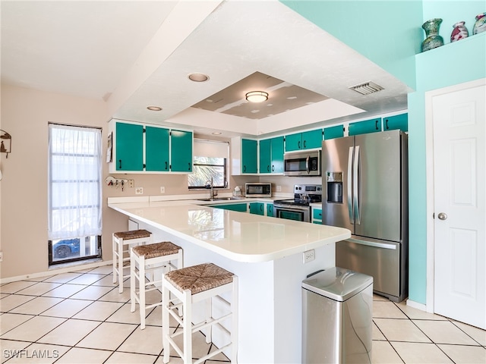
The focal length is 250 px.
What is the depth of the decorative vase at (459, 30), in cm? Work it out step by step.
Edges: (459, 21), (459, 40)
Real span ≈ 17.0 cm
Apparent span = 40 - 21 = 19 px
Distance from the camera = focal length * real span / apparent span = 250 * 17.0 / 19 = 223.7 cm
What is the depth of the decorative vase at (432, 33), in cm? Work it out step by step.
Edges: (432, 18), (432, 49)
Real span ≈ 28.9 cm
Apparent span = 49 - 18 = 31 px
Distance from the camera = focal length * real span / apparent span = 250 * 28.9 / 31 = 233.1 cm
